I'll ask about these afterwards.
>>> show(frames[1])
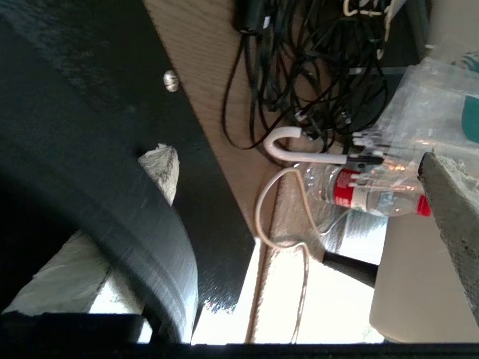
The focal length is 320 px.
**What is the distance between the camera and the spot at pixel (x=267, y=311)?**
52.8 centimetres.

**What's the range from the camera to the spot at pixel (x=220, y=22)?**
30.9 centimetres.

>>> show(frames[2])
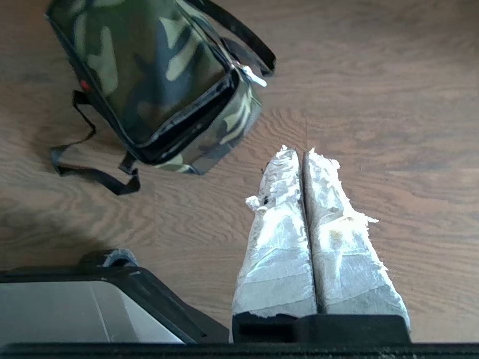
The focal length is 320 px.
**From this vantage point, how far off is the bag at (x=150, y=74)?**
47.4 centimetres.

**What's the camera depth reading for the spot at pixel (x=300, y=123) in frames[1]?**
43.0 centimetres.

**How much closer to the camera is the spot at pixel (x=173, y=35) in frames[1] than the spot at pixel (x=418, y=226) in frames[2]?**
27.2 centimetres.

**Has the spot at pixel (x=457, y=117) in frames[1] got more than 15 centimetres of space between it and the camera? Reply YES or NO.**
YES.

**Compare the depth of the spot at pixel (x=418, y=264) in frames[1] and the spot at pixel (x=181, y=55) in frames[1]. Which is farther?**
The spot at pixel (x=418, y=264) in frames[1].

